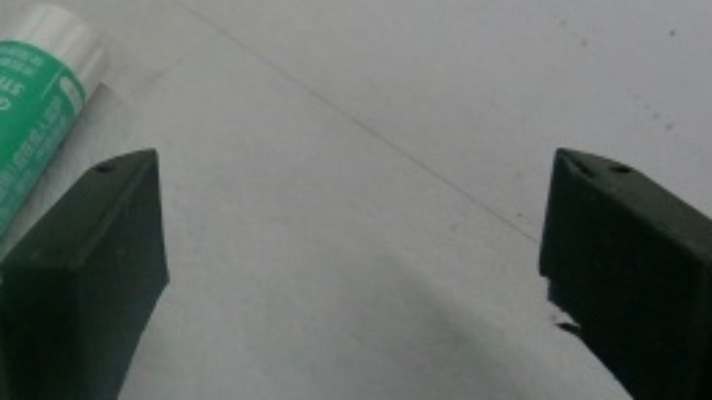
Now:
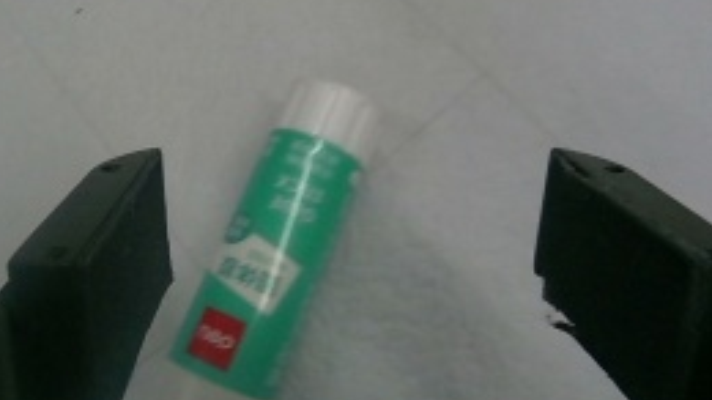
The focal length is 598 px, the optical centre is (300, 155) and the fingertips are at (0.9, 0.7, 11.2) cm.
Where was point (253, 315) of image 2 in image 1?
out of view
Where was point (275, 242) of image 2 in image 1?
out of view
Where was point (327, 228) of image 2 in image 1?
[26, 121]
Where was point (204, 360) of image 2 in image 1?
out of view
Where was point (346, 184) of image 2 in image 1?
[53, 87]
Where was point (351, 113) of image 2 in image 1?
[63, 27]
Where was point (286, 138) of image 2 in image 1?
out of view
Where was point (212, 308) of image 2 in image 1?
out of view
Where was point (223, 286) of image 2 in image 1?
out of view
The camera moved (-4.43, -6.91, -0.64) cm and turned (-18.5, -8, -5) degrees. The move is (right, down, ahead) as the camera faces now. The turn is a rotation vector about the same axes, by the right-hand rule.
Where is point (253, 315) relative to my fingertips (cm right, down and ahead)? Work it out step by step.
In image 1: out of view, so can't triangulate
Depth by eye: about 12.2 cm
Right of the camera = (x - centre x) * depth / focal length = (253 - 300) * 12.2 / 598 = -1.0 cm
Down from the camera = (y - centre y) * depth / focal length = (315 - 155) * 12.2 / 598 = 3.3 cm
From the fingertips = (right, down, depth) - fingertips = (-1.0, 3.3, 12.2) - (0.9, 0.7, 11.2) = (-1.9, 2.6, 1.0) cm
Would closing now pinch that exact spot? no
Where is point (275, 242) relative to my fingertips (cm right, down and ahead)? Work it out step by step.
In image 1: out of view, so can't triangulate
Depth by eye: about 12.6 cm
Right of the camera = (x - centre x) * depth / focal length = (275 - 300) * 12.6 / 598 = -0.5 cm
Down from the camera = (y - centre y) * depth / focal length = (242 - 155) * 12.6 / 598 = 1.8 cm
From the fingertips = (right, down, depth) - fingertips = (-0.5, 1.8, 12.6) - (0.9, 0.7, 11.2) = (-1.4, 1.1, 1.4) cm
Would closing now pinch that exact spot? maybe
